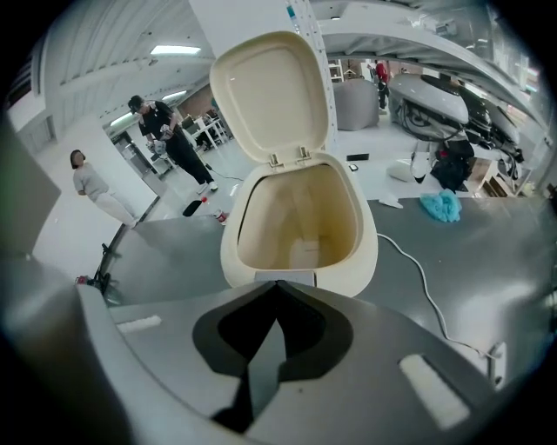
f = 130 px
### Which has the larger depth value, point <232, 189> or point <160, 165>?
Point <160, 165> is farther.

### Need depth of point <229, 201> from the camera. (Unit: m)
Point <229, 201> sits about 1.46 metres away.

### In this picture, how far from the camera is point <159, 204>? (Unit: m)
Depth: 2.43 metres.

### depth from camera for point <278, 332>
(Unit: m)
Around 0.36 metres.

### Checking: how far is point <216, 122> from my camera right now? (Unit: m)
Close to 3.35 metres.

### Camera-to-point <200, 270> range? (Unit: m)
0.60 metres, roughly.

